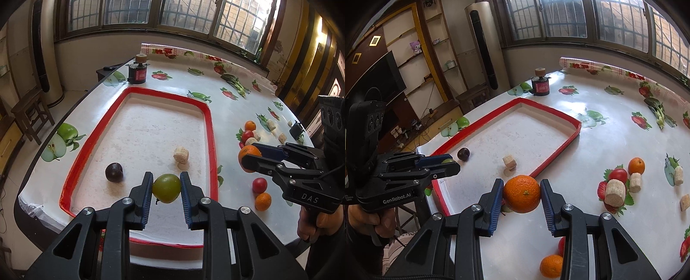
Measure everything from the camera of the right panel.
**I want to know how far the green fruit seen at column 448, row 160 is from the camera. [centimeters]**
Approx. 16.4 cm.

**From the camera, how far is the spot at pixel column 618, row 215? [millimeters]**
Approx. 143 mm.

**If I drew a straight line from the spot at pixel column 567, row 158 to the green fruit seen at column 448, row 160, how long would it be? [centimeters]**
Approx. 20.1 cm.

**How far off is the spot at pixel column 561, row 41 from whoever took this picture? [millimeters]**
Approx. 1108 mm.

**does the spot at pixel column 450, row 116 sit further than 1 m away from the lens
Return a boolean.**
True

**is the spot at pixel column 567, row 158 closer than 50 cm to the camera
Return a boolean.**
True

